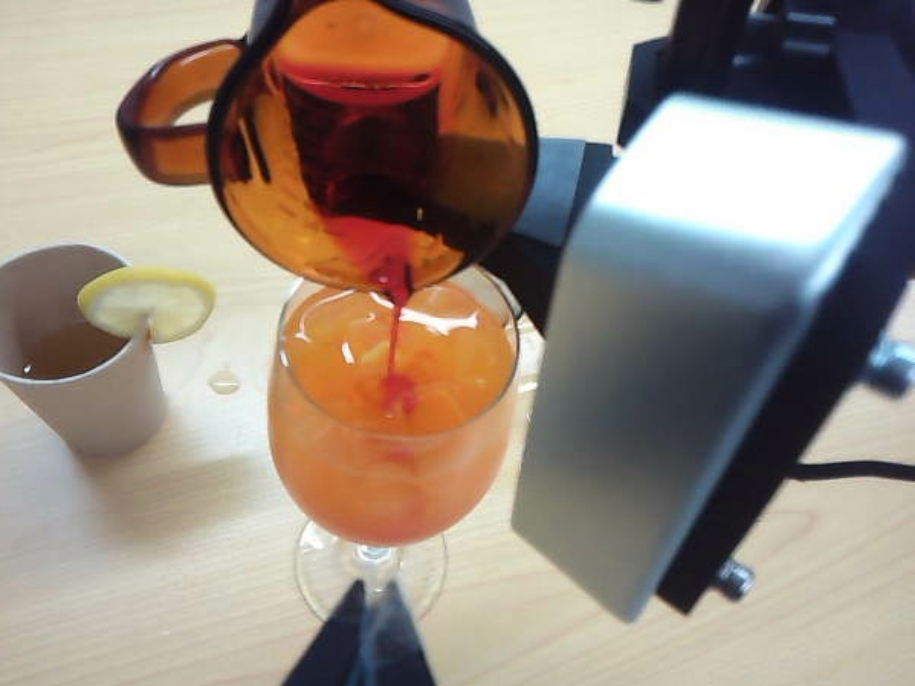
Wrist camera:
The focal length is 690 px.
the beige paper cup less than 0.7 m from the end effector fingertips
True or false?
true
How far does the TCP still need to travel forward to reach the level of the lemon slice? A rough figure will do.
0.20 m
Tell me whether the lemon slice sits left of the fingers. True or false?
true
